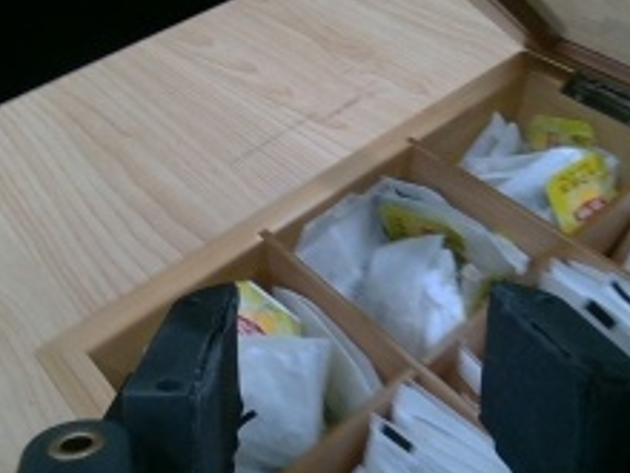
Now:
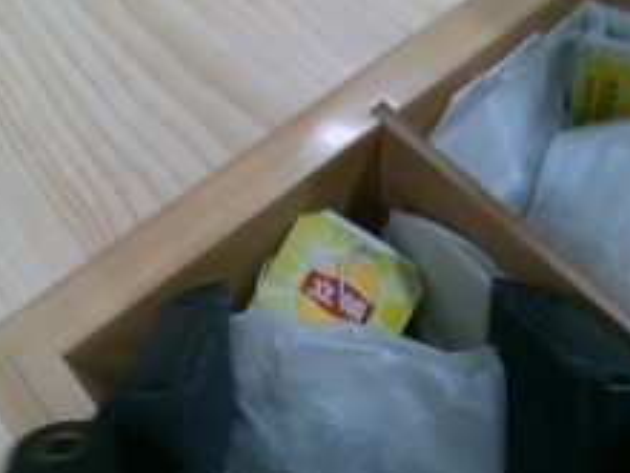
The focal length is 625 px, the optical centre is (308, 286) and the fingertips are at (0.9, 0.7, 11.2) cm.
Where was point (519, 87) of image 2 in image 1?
[352, 222]
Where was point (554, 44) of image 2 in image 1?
[368, 199]
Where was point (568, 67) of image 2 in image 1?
[378, 211]
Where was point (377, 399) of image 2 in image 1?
[252, 375]
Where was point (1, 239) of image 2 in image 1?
[36, 325]
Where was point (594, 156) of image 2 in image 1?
[387, 258]
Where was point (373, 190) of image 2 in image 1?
[267, 276]
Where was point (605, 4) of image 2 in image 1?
[395, 178]
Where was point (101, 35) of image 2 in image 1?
[112, 195]
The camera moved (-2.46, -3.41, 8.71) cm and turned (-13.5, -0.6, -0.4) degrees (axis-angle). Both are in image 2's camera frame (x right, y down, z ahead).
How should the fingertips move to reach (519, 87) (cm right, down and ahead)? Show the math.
Match in image 1: (352, 222)
Lens distortion: small
With the camera's turn undone = (352, 222) rotated by (13.5, 0.6, 0.4) degrees = (362, 67)
Parallax in x = 362 - 519 = -157 px
Pixels from centre = 362 - 308 = 54 px
Depth = (focal length * move right - pixels from centre * move ahead) / parallax = (625 * (-2.46) - 54 * 8.71) / (-157) = (-1537.5 - 470.34) / (-157) = -2007.84 / (-157) = 12.8 cm
Right of the camera = (x - centre x) * depth / focal length = (519 - 308) * 12.8 / 625 = 4.3 cm
Down from the camera = (y - centre y) * depth / focal length = (87 - 286) * 12.8 / 625 = -4.1 cm
Offset = (right, down, depth) - fingertips = (4.3, -4.1, 12.8) - (0.9, 0.7, 11.2) = (3.4, -4.8, 1.6) cm
Between the fingers? no
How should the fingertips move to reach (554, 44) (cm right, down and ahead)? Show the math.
Match in image 1: (368, 199)
Lens distortion: small
With the camera's turn undone = (368, 199) rotated by (13.5, 0.6, 0.4) degrees = (380, 41)
Parallax in x = 380 - 554 = -174 px
Pixels from centre = 380 - 308 = 72 px
Depth = (focal length * move right - pixels from centre * move ahead) / parallax = (625 * (-2.46) - 72 * 8.71) / (-174) = (-1537.5 - 627.12) / (-174) = -2164.62 / (-174) = 12.4 cm
Right of the camera = (x - centre x) * depth / focal length = (554 - 308) * 12.4 / 625 = 4.9 cm
Down from the camera = (y - centre y) * depth / focal length = (44 - 286) * 12.4 / 625 = -4.8 cm
Offset = (right, down, depth) - fingertips = (4.9, -4.8, 12.4) - (0.9, 0.7, 11.2) = (4.0, -5.5, 1.2) cm
Between the fingers? no
